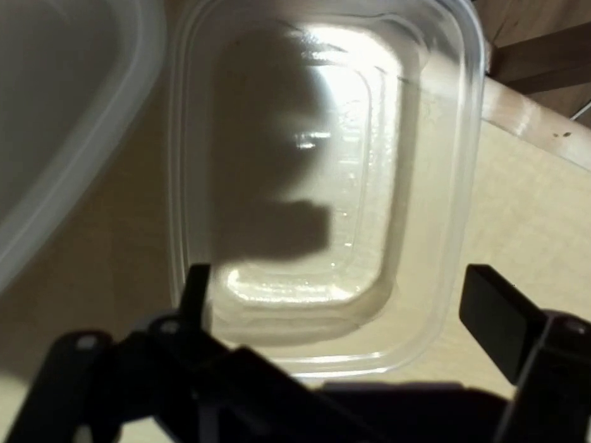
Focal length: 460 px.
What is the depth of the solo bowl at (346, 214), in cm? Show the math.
True span ≈ 18.7 cm
Edges: (169, 190), (469, 190)
Apparent span = 469 − 169 = 300 px
Depth = focal length × true span / apparent span = 460 × 18.7 / 300 = 28.7 cm
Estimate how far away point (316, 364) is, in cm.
31.9
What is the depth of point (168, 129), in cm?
26.5
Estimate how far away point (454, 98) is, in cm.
26.0
